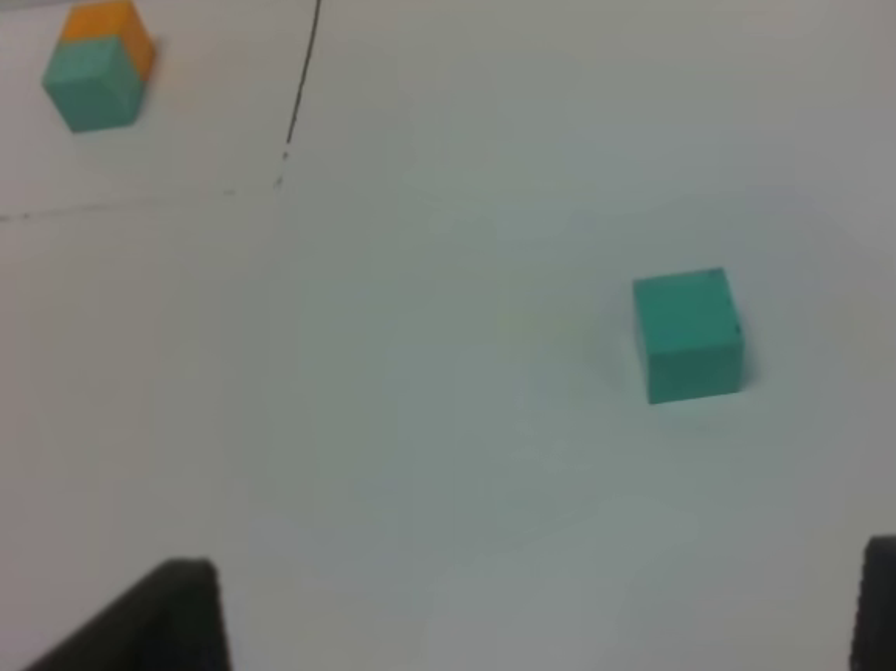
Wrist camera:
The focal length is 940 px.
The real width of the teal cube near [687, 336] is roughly four centimetres.
